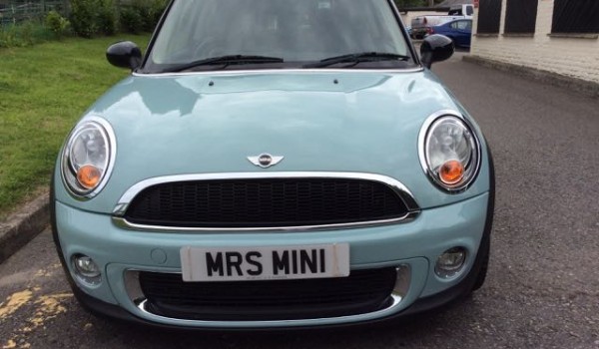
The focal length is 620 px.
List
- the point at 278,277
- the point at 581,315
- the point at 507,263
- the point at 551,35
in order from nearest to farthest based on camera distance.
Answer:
the point at 278,277 → the point at 581,315 → the point at 507,263 → the point at 551,35

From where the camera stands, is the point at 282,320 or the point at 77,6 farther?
the point at 77,6

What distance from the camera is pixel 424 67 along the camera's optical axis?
3479 millimetres

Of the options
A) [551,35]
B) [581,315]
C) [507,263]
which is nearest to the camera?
[581,315]

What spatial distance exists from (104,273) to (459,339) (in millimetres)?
1458

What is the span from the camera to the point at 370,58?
3.34 metres

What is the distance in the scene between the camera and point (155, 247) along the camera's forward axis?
7.20ft

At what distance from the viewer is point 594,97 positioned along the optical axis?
970cm

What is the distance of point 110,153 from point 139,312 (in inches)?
24.4

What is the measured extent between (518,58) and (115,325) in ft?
44.3

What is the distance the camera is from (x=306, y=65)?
3.25 metres

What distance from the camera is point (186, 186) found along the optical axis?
224 cm

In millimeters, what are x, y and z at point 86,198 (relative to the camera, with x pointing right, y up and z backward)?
(-800, -92, -2330)

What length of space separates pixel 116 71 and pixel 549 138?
27.7ft

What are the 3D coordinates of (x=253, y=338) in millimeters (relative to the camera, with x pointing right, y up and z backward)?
(-194, -688, -2600)

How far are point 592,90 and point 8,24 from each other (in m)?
13.5

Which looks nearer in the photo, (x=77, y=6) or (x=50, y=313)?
(x=50, y=313)

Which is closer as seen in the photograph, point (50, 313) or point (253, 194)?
point (253, 194)

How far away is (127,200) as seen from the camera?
7.38 ft

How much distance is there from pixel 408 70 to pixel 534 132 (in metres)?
4.40

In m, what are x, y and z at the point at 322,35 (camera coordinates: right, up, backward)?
(0.13, 0.78, -3.47)

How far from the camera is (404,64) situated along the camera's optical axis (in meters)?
3.34

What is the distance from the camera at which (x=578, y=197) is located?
4520 millimetres
